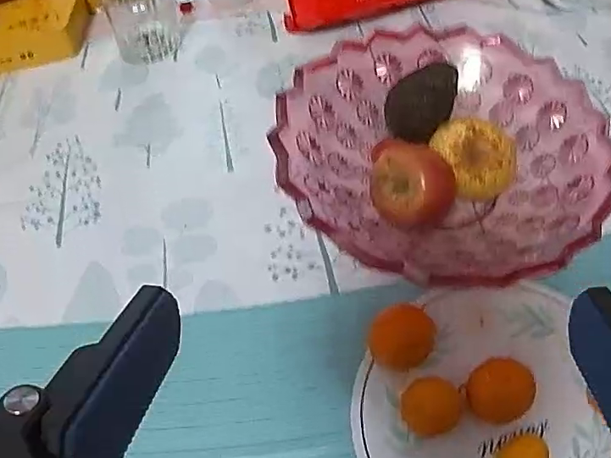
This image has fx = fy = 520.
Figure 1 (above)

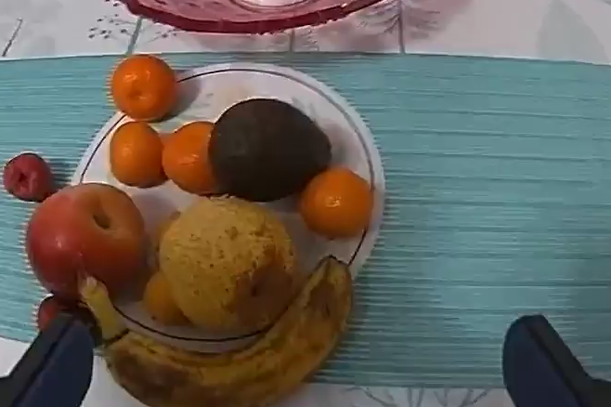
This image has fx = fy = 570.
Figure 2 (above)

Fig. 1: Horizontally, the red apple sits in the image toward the right.
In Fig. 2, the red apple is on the left.
